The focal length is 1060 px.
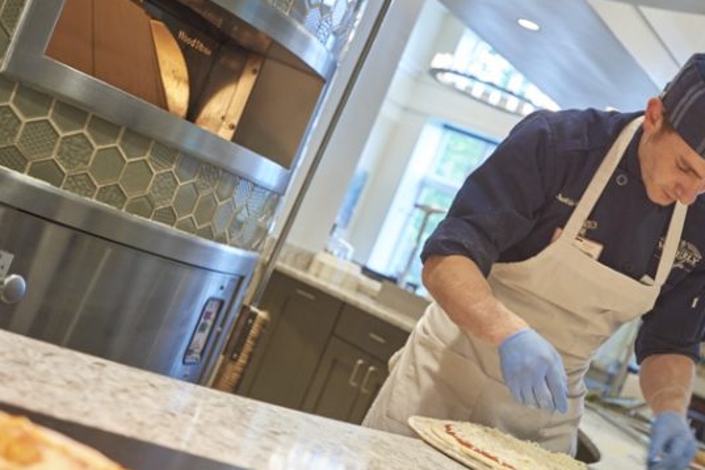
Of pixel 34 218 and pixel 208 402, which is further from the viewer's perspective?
pixel 34 218

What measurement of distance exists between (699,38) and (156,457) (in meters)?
7.65

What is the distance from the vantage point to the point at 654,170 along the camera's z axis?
95.5 inches

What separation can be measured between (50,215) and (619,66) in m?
5.82

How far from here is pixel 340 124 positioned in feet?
19.6

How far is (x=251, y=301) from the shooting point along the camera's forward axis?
15.8 ft

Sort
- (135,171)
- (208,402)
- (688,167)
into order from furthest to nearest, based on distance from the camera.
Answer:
(135,171) > (688,167) > (208,402)

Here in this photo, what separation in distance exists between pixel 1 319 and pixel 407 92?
46.4ft

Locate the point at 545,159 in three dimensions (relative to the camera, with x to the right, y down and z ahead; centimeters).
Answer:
(43, -17, 237)

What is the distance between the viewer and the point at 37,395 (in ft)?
3.60

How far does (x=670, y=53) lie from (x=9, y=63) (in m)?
6.05

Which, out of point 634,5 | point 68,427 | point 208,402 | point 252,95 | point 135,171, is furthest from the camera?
point 634,5

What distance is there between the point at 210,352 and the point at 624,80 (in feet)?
17.9

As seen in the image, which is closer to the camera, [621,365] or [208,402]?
[208,402]

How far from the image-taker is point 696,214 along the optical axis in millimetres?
2579

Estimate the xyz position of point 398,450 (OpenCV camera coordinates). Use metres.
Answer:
(0.07, 0.35, 1.68)

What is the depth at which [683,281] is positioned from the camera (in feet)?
8.67

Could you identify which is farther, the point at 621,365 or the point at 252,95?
the point at 621,365

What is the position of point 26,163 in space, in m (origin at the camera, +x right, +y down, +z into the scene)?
(-0.81, -0.18, 2.67)

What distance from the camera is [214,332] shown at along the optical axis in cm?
344

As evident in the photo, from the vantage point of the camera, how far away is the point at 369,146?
16.3 metres

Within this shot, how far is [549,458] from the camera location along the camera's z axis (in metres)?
2.07

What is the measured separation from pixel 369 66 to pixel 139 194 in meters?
3.24
